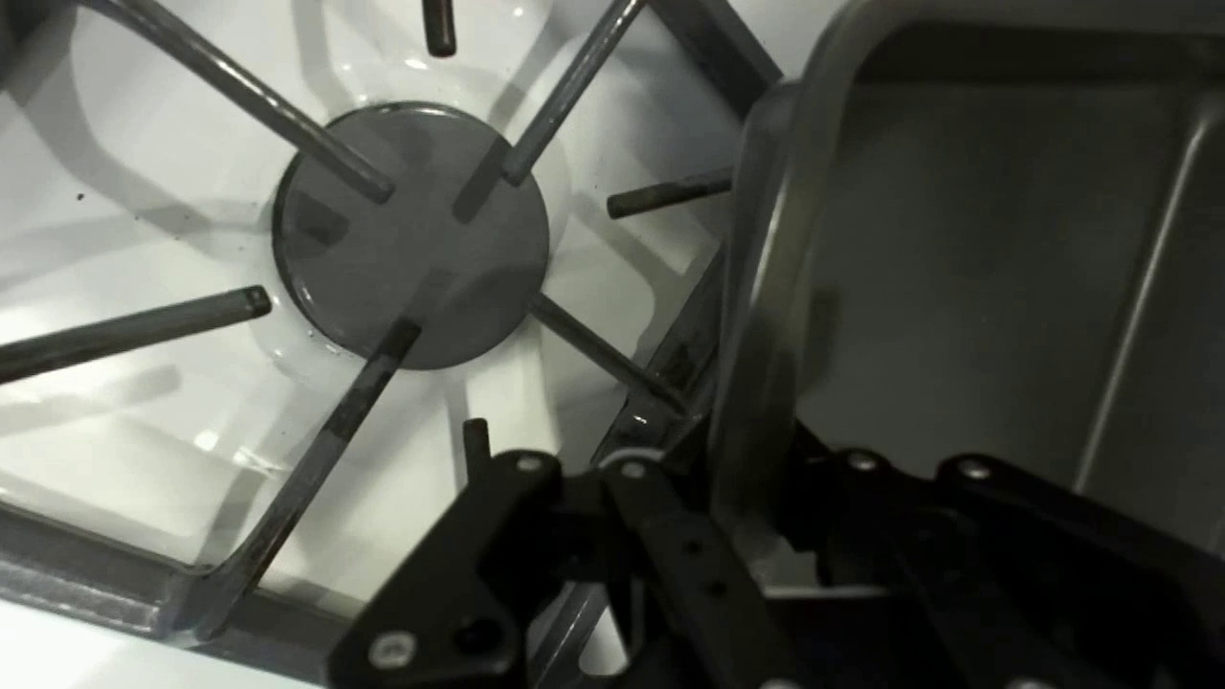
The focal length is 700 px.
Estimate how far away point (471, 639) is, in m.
0.09
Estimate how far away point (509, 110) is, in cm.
25.2
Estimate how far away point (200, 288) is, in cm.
20.9
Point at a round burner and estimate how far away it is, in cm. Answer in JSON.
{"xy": [412, 238], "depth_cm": 21.0}
